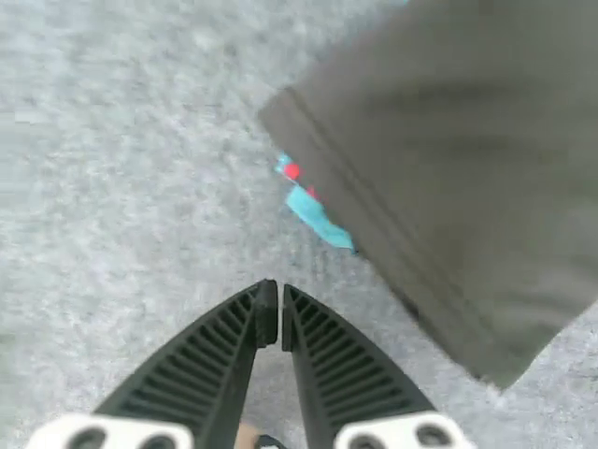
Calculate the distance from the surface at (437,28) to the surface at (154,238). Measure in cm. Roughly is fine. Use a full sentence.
The surface at (154,238) lies at a distance from the surface at (437,28) of about 21 cm.

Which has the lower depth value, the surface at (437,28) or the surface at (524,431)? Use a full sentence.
Weighing the surface at (437,28) against the surface at (524,431) for camera distance, the nearer is the surface at (437,28).

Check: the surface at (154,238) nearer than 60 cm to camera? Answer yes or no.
yes

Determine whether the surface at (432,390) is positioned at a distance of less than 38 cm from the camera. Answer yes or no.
yes

